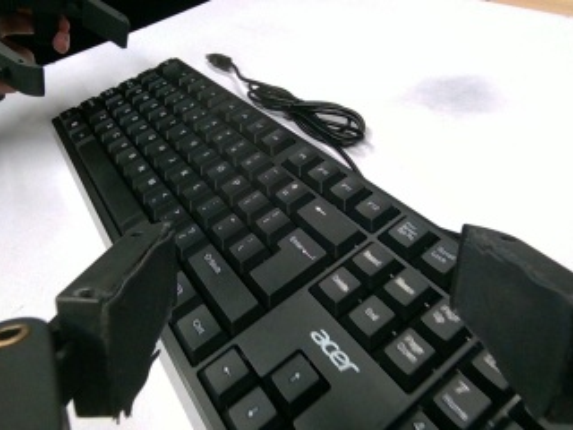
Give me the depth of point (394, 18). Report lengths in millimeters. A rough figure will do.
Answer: 392 mm
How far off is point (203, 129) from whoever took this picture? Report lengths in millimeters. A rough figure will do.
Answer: 268 mm
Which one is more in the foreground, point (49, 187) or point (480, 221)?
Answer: point (480, 221)
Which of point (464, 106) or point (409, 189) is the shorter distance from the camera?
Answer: point (409, 189)
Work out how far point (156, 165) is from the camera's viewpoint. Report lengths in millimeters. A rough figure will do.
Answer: 254 mm
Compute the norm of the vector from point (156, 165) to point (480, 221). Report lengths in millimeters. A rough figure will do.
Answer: 194 mm
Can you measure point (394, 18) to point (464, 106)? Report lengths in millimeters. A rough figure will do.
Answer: 172 mm
